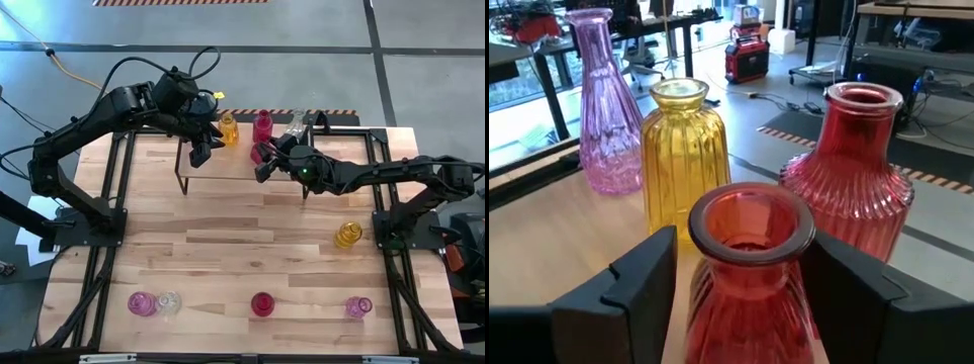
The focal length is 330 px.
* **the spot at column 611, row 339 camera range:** 0.05 metres
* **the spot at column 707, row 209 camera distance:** 0.10 metres
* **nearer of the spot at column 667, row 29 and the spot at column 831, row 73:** The spot at column 667, row 29
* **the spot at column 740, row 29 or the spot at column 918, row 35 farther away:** The spot at column 740, row 29
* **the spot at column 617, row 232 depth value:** 0.25 metres
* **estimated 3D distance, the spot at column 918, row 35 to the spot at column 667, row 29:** 2.09 metres
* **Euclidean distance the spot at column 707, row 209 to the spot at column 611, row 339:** 0.05 metres
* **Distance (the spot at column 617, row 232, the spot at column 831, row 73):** 3.60 metres
